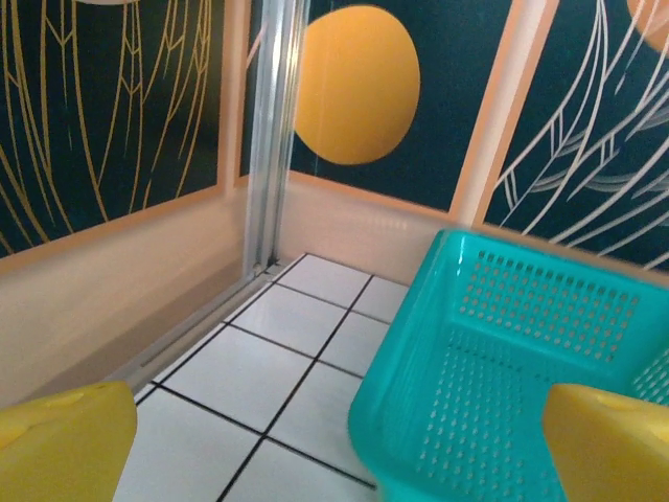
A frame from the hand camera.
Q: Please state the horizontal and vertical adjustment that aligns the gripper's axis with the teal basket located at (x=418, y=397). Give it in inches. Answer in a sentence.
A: The alignment correction needed for the teal basket located at (x=418, y=397) in the gripper frame is 2.8 inches right and 7.7 inches down.
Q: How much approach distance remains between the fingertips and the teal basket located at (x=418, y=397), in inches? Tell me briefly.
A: Still 7.6 inches.
